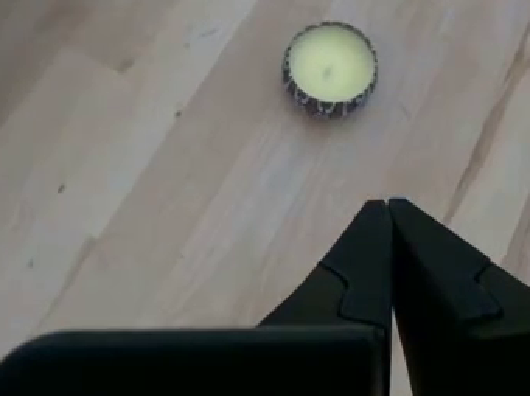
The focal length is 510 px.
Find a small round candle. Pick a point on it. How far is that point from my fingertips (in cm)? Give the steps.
Where the fingertips would meet: pixel (381, 217), depth: about 11.0 cm
Small round candle: pixel (328, 61), depth: about 33.0 cm
Forward = object depth - fingertip depth = 33.0 - 11.0 = 22.0 cm
Right of the fingertips: about -1.4 cm
Down from the fingertips: about -6.4 cm
Straight-line distance = sqrt(forward^2 + right^2 + down^2) = sqrt(22.0^2 + (-1.4)^2 + (-6.4)^2) = 23.0 cm
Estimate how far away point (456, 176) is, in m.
0.348
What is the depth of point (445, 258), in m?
0.076
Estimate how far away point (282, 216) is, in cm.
32.6
